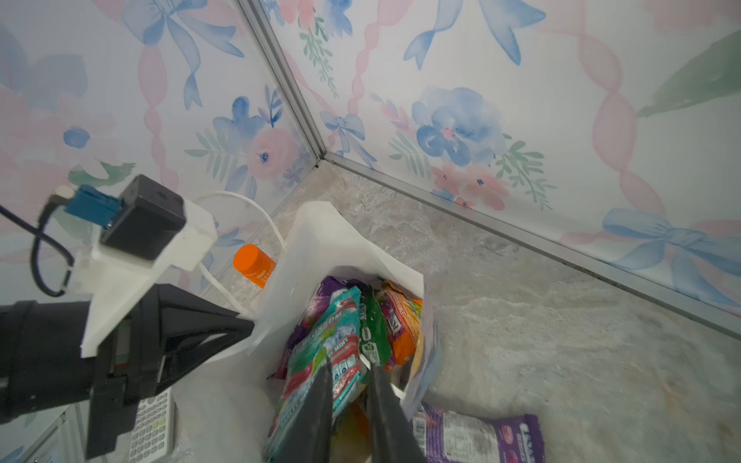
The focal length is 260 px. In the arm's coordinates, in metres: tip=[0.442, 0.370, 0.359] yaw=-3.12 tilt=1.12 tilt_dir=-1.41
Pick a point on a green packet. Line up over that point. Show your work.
Green packet: pixel (374, 340)
Where the gripper would land: (416, 420)
Offset right in the picture ≈ -0.022 m
Offset up in the picture ≈ 0.059 m
Picture right, in the arm's axes = (cos(yaw), sin(yaw)) = (cos(-3.12), sin(-3.12)) = (-1.000, -0.022)
Picture up, in the arm's axes = (-sin(yaw), cos(yaw)) = (0.022, -1.000)
Move = offset right × picture right + offset up × picture up = -0.022 × (-1.000, -0.022) + 0.059 × (0.022, -1.000) = (0.023, -0.059) m
Goal = tip + move = (0.442, 0.370) + (0.023, -0.059) = (0.465, 0.311) m
Length of the move = √(0.023² + (-0.059)²) = 0.063 m
Lined up already (within 0.02 m)? 0.063 ≥ 0.02, so no
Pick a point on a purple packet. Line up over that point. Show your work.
Purple packet: pixel (330, 285)
Where the gripper would land: (416, 420)
Offset right in the picture ≈ -0.079 m
Offset up in the picture ≈ 0.133 m
Picture right, in the arm's axes = (cos(yaw), sin(yaw)) = (cos(-3.12), sin(-3.12)) = (-1.000, -0.022)
Picture up, in the arm's axes = (-sin(yaw), cos(yaw)) = (0.022, -1.000)
Move = offset right × picture right + offset up × picture up = -0.079 × (-1.000, -0.022) + 0.133 × (0.022, -1.000) = (0.082, -0.131) m
Goal = tip + move = (0.442, 0.370) + (0.082, -0.131) = (0.524, 0.239) m
Length of the move = √(0.082² + (-0.131)²) = 0.155 m
Lined up already (within 0.02 m)? 0.155 ≥ 0.02, so no
